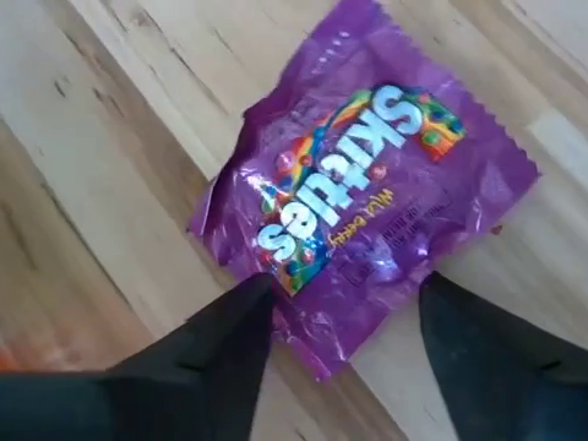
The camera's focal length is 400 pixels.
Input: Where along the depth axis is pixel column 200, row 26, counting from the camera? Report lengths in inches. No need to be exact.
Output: 5 inches.
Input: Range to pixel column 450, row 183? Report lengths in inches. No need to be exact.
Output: 3 inches.
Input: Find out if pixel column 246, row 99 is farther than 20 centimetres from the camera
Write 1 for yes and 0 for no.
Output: 0
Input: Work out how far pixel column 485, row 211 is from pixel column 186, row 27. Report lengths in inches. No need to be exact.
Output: 4 inches.
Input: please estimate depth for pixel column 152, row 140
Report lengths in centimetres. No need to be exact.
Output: 12 centimetres.
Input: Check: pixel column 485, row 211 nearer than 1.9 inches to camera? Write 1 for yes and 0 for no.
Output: 0
